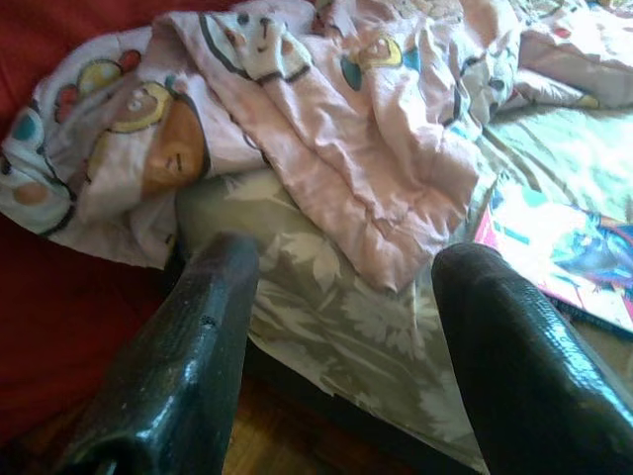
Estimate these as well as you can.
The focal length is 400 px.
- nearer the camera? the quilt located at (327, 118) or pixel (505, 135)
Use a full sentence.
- Of the quilt located at (327, 118) and pixel (505, 135), the camera is closer to the quilt located at (327, 118).
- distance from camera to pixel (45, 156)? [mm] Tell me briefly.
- In camera coordinates, pixel (45, 156) has a depth of 423 millimetres.
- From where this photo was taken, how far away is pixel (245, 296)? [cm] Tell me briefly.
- Measured from the camera, pixel (245, 296) is 8.5 centimetres away.
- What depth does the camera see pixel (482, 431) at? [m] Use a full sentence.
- The estimated depth of pixel (482, 431) from the camera is 0.075 metres.
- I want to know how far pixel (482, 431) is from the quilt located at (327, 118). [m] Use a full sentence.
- Pixel (482, 431) and the quilt located at (327, 118) sit about 0.402 metres from each other.
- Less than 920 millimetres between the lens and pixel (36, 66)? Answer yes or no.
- Yes.
